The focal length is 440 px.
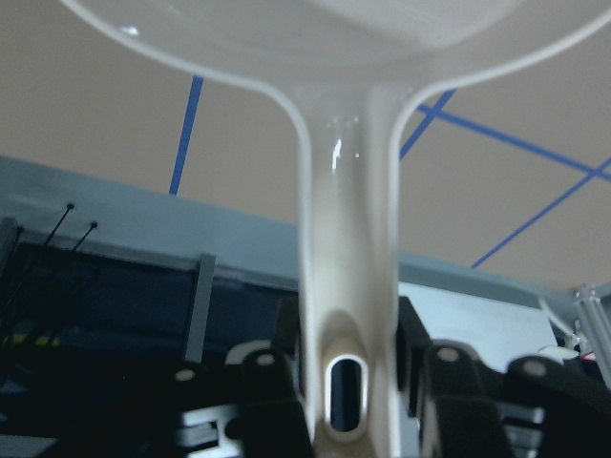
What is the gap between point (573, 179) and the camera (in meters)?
0.522

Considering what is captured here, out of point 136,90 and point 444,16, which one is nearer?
point 444,16

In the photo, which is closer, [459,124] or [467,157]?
[459,124]

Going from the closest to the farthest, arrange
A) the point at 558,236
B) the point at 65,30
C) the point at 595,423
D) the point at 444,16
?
the point at 595,423 → the point at 444,16 → the point at 65,30 → the point at 558,236

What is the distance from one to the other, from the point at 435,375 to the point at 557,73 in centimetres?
42.3

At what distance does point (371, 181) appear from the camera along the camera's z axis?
14.4cm

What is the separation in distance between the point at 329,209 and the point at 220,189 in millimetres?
410

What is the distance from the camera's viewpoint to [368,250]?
0.468 feet

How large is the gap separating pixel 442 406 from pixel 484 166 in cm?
46.5

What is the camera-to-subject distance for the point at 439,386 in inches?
3.77

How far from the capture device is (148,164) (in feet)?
1.663

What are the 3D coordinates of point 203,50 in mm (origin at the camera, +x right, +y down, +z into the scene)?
(-38, -64, 159)

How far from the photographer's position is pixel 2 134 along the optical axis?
0.468 metres

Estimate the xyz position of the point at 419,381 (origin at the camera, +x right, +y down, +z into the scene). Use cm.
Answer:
(2.9, 4.0, 11.6)

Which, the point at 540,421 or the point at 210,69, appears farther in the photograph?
the point at 210,69

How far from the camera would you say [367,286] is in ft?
0.465

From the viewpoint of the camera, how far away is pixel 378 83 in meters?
0.149

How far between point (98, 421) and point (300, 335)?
0.203ft

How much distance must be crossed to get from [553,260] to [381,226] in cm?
60.8

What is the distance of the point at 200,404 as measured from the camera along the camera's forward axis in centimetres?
9.7

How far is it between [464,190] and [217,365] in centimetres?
48.2

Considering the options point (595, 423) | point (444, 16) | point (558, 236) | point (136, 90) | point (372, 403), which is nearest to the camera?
point (595, 423)

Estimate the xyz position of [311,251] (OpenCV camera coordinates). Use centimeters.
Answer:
(0.1, 0.8, 14.4)
